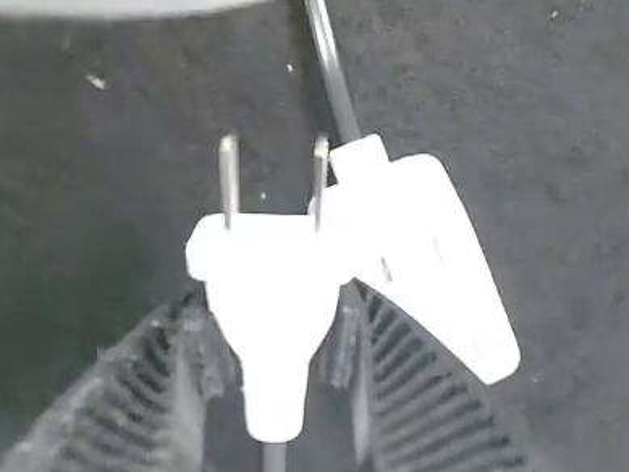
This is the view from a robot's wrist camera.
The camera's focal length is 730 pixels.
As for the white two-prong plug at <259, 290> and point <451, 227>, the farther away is point <451, 227>.
